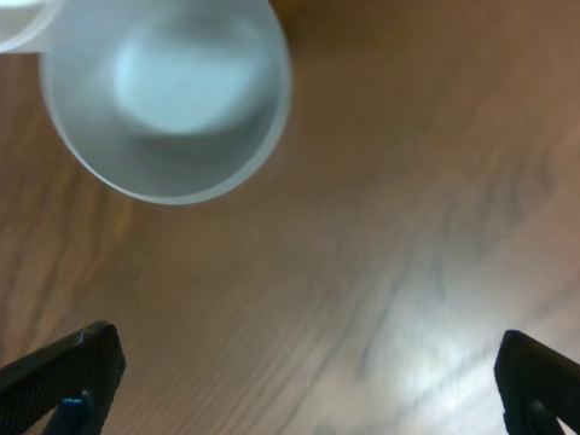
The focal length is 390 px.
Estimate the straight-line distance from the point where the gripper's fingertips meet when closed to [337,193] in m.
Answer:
0.148

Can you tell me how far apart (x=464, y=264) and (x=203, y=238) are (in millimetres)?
160

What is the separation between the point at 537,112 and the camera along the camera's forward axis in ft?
0.695

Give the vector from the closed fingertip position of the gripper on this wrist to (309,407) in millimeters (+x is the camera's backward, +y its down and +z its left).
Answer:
(-167, 93, -10)

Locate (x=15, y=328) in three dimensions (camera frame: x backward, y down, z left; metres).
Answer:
(-0.275, 0.076, 0.189)

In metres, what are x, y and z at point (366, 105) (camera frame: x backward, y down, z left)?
(-0.222, -0.064, -0.044)

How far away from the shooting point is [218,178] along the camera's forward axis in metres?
0.220

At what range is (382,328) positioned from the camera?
0.805ft

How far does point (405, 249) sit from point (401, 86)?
95mm

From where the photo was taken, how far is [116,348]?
98 mm

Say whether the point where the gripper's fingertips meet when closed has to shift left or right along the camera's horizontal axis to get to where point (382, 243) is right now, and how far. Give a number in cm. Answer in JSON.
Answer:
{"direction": "right", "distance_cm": 5.3}

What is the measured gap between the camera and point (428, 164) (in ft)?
0.734

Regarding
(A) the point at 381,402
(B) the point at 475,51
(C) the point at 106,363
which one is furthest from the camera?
(A) the point at 381,402

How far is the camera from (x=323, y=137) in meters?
0.228

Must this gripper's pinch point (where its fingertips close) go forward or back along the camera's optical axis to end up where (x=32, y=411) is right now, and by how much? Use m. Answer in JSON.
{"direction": "back", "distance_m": 0.025}

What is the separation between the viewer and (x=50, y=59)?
0.194 m

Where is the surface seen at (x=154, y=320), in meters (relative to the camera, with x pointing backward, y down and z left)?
(-0.262, 0.068, 0.090)

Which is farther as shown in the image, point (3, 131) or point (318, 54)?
point (3, 131)

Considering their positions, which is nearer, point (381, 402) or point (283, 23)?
point (283, 23)

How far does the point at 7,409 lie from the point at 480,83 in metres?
0.236

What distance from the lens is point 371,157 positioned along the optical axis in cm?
22.7

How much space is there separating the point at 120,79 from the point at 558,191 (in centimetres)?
26.2

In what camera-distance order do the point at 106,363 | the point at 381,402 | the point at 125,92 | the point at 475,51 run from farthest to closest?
the point at 381,402 > the point at 125,92 > the point at 475,51 > the point at 106,363

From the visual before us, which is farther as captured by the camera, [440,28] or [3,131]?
[3,131]

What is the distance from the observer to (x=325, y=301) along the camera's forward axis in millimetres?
246

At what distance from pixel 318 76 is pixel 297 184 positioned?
2.46 inches

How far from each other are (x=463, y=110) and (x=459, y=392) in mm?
176
